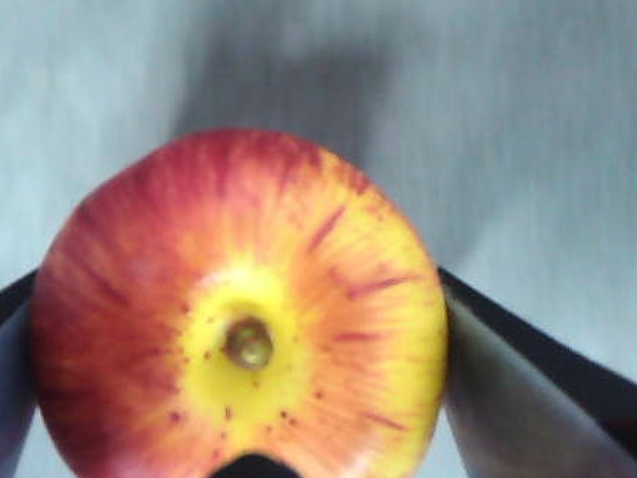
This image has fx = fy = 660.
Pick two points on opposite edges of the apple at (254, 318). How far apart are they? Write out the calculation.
Physical size: about 6.4 cm
Opposite edges: (29, 321), (444, 317)
Size in pixels = sqrt((444 - 29)^2 + (321 - 317)^2) = 415 px
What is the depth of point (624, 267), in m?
0.159
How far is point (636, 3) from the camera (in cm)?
15.1
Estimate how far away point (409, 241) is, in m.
0.102
